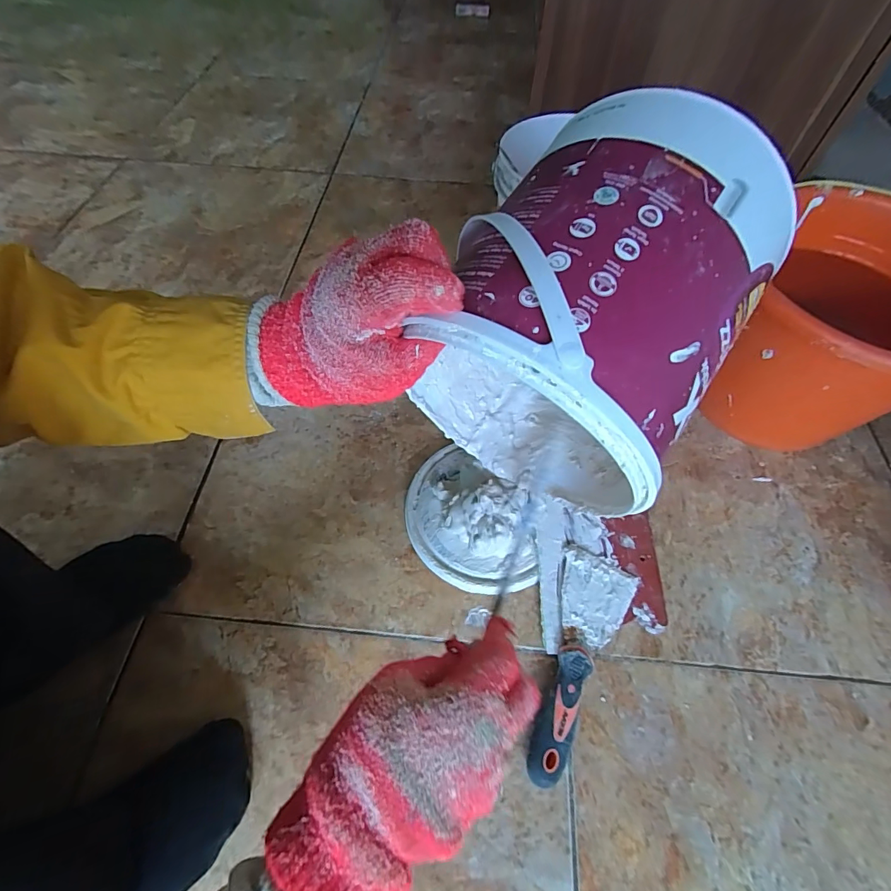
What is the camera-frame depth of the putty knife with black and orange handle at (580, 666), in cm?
40.1
